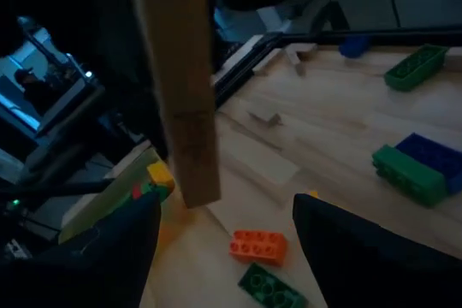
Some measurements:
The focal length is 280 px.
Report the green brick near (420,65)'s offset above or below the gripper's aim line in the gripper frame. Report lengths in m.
0.040 m up

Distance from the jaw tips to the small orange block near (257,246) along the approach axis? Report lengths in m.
roughly 0.165 m

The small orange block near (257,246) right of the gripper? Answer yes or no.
yes

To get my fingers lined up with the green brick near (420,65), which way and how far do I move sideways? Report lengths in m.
0.267 m right

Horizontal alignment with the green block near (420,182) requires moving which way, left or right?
right

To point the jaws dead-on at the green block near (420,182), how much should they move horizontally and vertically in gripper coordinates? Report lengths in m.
0.184 m right / 0.054 m down

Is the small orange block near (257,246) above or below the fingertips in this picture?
below

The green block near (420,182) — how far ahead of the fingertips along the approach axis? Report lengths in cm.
roughly 12.8 cm

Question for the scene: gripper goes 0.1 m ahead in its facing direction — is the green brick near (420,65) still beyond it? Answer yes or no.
yes

